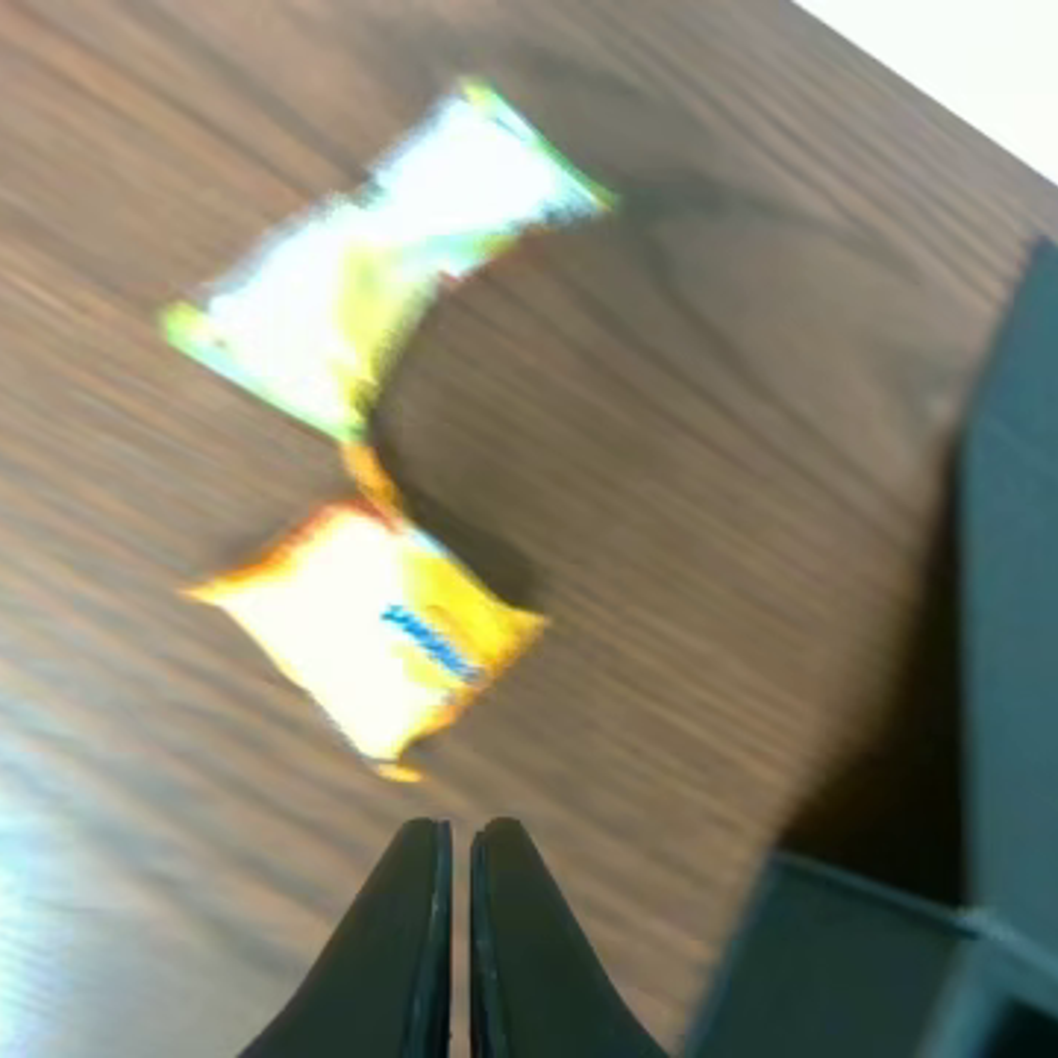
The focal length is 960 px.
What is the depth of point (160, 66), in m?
0.27
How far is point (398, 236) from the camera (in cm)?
25.2
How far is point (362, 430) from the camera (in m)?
0.27
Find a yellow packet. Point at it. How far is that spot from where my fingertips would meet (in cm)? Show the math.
Where the fingertips would meet: pixel (448, 868), depth ~ 9.5 cm
Yellow packet: pixel (380, 627), depth ~ 24.2 cm
Forward = object depth - fingertip depth = 24.2 - 9.5 = 14.7 cm
Right of the fingertips ~ -1.9 cm
Down from the fingertips ~ -0.9 cm
Total distance = sqrt(forward**2 + right**2 + down**2) = sqrt(14.7**2 + (-1.9)**2 + (-0.9)**2) = 14.8 cm
